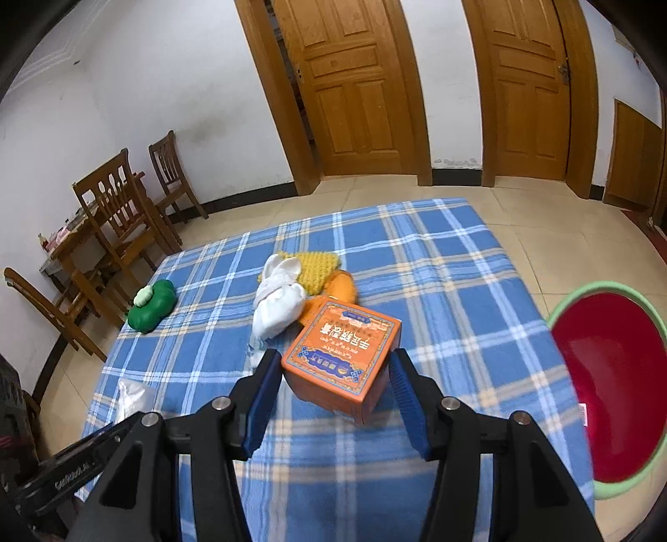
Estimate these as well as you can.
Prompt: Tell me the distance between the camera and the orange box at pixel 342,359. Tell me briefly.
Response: The depth is 0.112 m.

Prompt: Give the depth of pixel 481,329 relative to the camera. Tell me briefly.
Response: Pixel 481,329 sits about 0.186 m away.

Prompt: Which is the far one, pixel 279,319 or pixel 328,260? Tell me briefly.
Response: Pixel 328,260, by depth.

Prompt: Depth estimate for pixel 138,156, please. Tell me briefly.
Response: Around 1.729 m.

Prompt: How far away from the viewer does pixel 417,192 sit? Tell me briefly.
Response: 1.507 m from the camera.

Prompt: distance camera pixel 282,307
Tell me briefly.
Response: Pixel 282,307 sits about 0.210 m away.

